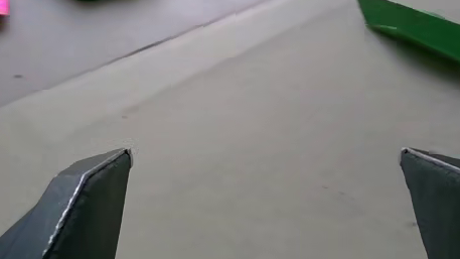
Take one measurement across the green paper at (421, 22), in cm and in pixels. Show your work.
True size ~ 2.9 cm
Edge pixels: (414, 43), (425, 12)
Apparent size = sqrt((425 - 414)**2 + (43 - 12)**2) = 33 px
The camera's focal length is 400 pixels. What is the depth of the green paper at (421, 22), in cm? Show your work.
Distance = focal length * true size / apparent size = 400 * 2.9 / 33 = 35.2 cm
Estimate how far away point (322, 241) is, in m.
0.220
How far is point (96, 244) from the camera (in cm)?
7.6
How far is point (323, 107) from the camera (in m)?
0.302
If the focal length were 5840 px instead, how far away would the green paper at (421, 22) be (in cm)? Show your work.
Distance = focal length * true size / apparent size = 5840 * 2.9 / 33 = 513.2 cm
